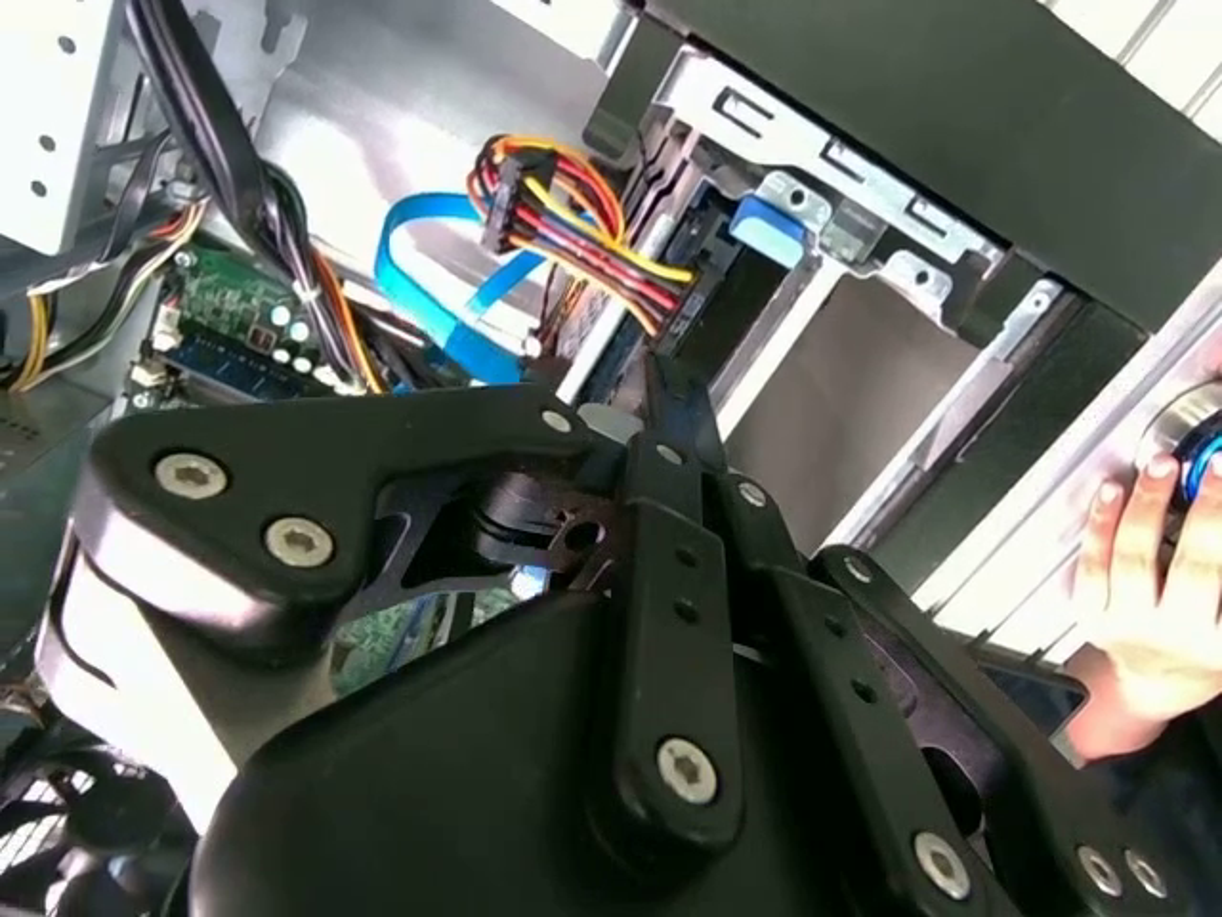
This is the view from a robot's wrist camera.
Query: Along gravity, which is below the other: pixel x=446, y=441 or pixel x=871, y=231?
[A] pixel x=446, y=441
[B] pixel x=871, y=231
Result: B
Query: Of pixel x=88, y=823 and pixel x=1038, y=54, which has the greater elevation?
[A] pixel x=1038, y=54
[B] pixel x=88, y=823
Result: A
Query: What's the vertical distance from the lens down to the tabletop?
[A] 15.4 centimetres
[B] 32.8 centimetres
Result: B
